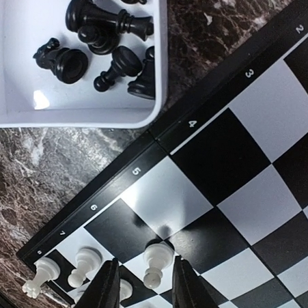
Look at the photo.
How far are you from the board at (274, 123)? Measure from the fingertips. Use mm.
About 84 millimeters.
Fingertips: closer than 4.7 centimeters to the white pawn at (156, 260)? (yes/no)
Yes.
